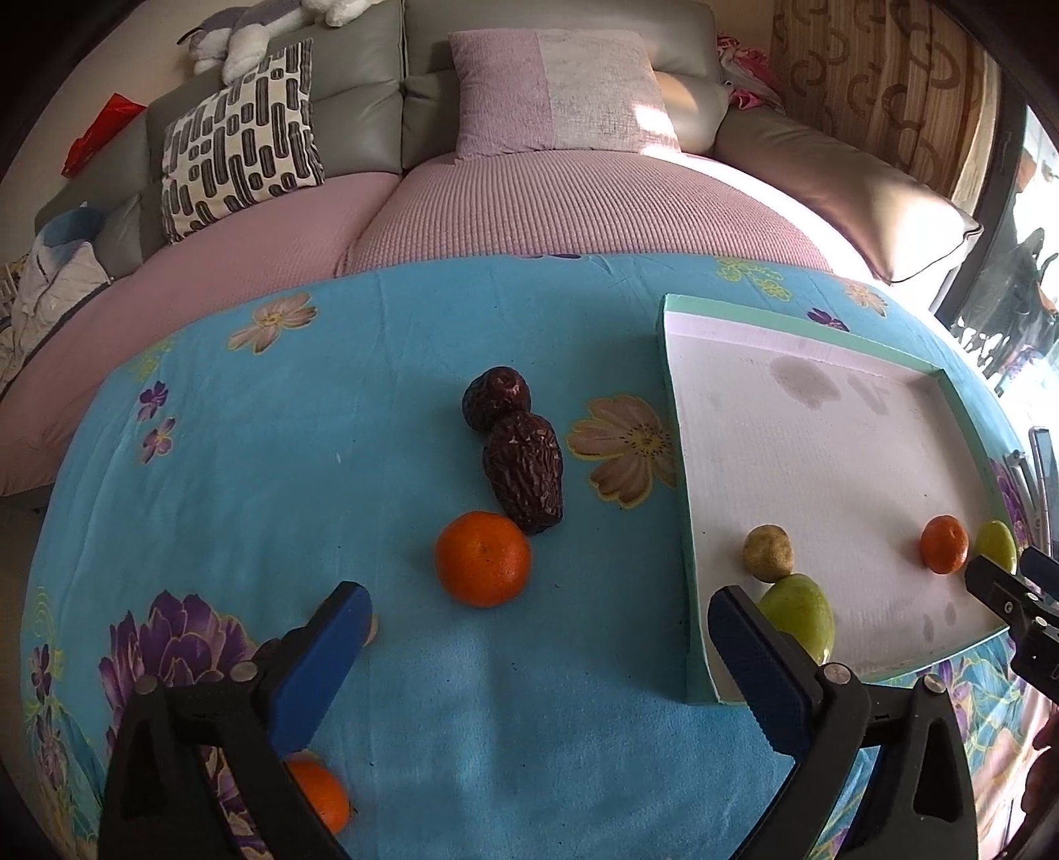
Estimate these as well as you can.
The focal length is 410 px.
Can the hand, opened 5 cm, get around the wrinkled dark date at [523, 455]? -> yes
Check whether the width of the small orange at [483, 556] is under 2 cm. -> no
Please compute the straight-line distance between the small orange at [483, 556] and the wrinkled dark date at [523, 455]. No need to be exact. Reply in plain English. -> Close to 5 cm.
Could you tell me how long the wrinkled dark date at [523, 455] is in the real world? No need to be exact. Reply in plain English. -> Roughly 5 cm.
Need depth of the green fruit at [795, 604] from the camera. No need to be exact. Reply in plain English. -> The camera is 13 cm from the green fruit at [795, 604].
